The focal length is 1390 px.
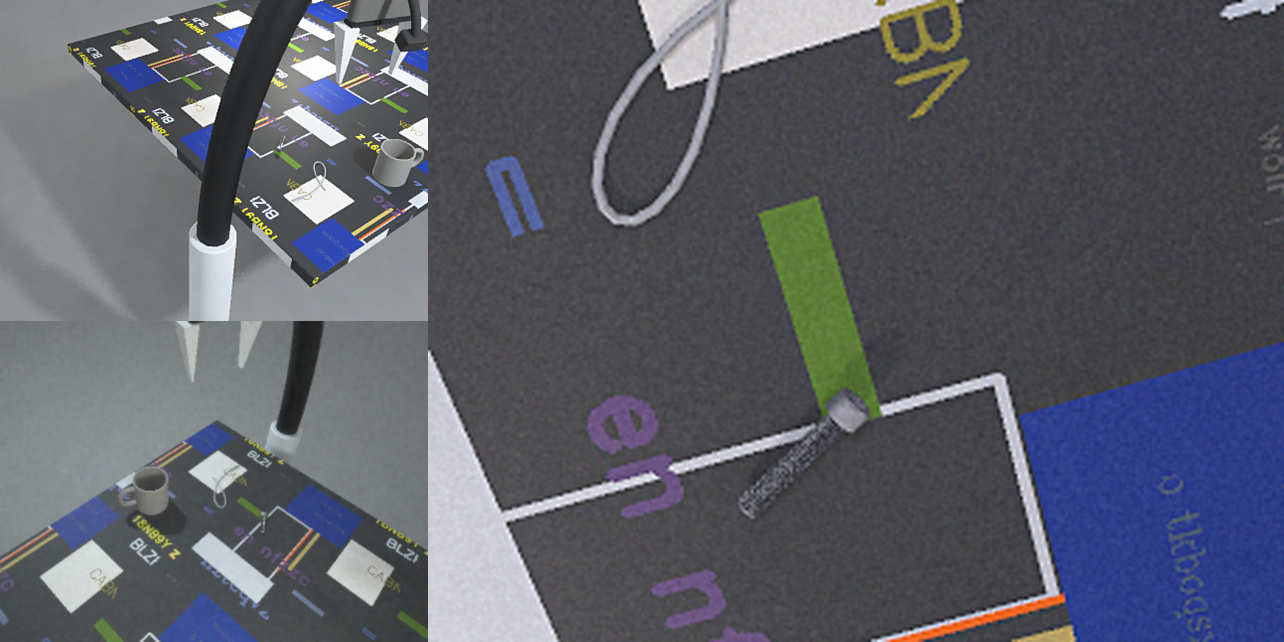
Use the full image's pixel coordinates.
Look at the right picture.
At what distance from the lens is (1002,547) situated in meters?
0.480

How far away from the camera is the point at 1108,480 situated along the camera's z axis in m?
0.473

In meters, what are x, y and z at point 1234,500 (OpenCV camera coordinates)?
(0.125, 0.059, 0.483)

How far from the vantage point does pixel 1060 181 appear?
0.419 meters

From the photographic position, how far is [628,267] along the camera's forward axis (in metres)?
0.413

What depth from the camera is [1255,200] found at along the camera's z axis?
0.431 metres

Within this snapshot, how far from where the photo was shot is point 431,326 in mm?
413

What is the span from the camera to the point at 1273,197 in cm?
43.2

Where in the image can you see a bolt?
[778,477]

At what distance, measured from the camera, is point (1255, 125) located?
1.375ft
